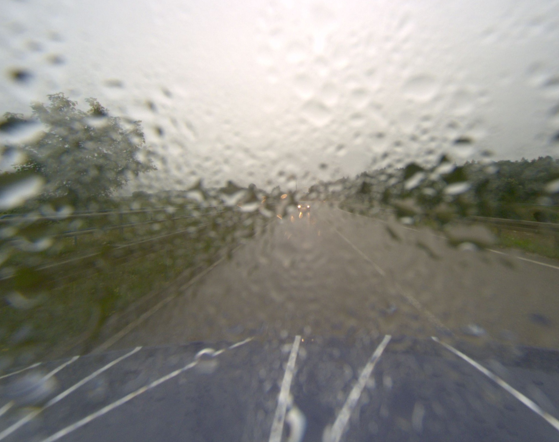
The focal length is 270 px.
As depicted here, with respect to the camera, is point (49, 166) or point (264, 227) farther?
point (264, 227)

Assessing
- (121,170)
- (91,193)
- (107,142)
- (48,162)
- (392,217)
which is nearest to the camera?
(48,162)

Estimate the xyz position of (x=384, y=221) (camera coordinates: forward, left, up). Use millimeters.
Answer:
(17557, -7262, -24)

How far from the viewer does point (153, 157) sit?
591 inches

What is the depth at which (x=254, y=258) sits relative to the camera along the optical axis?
7986 mm

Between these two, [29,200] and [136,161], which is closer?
[29,200]

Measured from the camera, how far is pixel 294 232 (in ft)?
45.3

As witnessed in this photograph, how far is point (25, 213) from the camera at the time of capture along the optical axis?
435 inches

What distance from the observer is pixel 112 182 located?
43.3ft

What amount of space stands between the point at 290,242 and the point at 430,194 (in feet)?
49.7

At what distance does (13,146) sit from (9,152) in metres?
0.30

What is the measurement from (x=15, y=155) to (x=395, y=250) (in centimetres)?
1376

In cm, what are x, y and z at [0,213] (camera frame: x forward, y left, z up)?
(1030, 982, 31)

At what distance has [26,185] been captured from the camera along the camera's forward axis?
34.0 ft

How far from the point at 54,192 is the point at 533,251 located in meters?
16.8

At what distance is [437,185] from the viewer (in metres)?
18.8

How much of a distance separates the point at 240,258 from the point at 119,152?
8.11 meters

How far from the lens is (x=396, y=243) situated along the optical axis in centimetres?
921

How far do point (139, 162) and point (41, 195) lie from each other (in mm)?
3772

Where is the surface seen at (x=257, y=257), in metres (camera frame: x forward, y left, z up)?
(7.95, 0.56, -1.06)

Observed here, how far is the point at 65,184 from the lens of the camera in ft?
37.3

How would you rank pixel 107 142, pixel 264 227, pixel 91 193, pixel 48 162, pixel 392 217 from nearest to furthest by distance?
pixel 48 162, pixel 107 142, pixel 91 193, pixel 264 227, pixel 392 217

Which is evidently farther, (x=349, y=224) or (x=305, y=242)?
(x=349, y=224)
